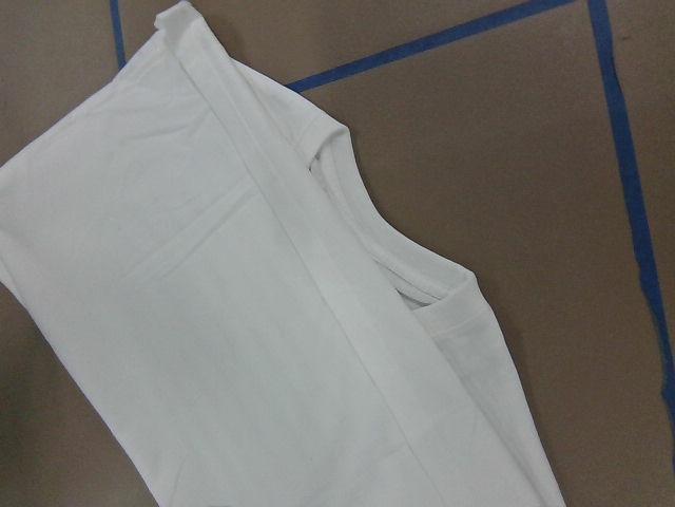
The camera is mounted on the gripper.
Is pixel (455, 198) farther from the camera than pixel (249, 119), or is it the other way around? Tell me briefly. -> pixel (249, 119)
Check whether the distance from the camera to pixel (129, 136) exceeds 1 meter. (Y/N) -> N
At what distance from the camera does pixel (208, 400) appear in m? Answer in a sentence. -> I'd estimate 0.410 meters.
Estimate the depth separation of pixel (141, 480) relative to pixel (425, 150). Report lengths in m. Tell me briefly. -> 0.100 meters more distance.
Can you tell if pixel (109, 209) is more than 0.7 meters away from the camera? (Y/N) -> N
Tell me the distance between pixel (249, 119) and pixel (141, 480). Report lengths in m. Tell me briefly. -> Around 0.339 meters, point to point.
